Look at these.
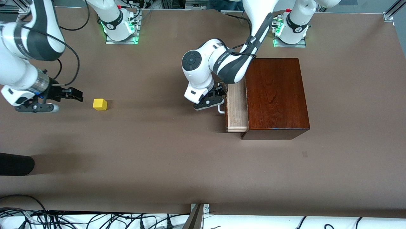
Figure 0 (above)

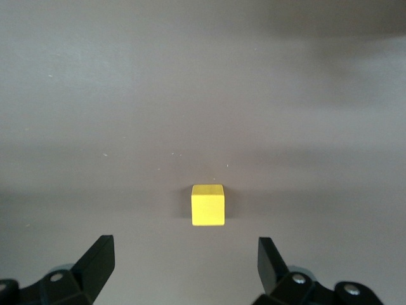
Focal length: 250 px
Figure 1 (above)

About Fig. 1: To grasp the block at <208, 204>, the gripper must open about 2.0 inches.
